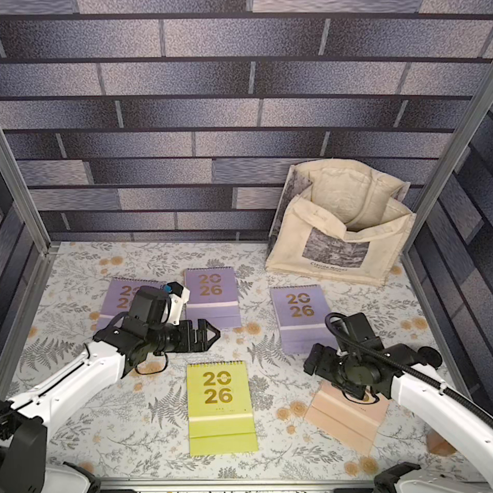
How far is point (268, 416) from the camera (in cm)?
88.3
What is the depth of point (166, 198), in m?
1.149
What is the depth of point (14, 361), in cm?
98.1
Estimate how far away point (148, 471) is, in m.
0.806
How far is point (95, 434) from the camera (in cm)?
85.2
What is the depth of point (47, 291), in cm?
111.6
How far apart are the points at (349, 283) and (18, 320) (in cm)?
99.1
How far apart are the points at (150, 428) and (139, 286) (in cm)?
41.4
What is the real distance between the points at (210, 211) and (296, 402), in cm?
61.9
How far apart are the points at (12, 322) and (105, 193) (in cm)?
47.0
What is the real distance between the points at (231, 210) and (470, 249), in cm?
65.2
